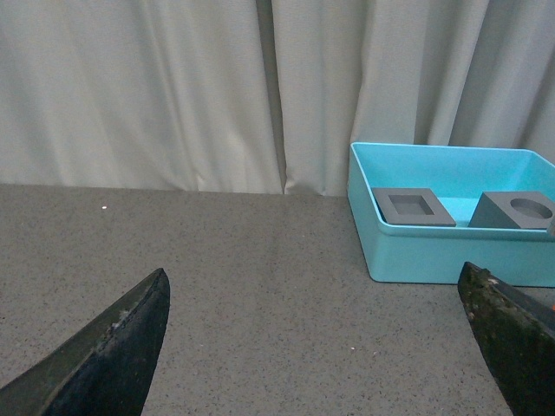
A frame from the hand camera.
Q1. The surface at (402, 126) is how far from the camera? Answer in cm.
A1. Approx. 57.7 cm

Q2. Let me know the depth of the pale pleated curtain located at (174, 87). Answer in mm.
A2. Approx. 557 mm

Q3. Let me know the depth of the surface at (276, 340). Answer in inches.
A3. Approx. 15.2 in

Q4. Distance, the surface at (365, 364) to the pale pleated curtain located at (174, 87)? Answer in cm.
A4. Approx. 48.7 cm

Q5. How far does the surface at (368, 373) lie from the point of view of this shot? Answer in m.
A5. Approx. 0.354 m

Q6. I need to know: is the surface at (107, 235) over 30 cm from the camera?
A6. Yep

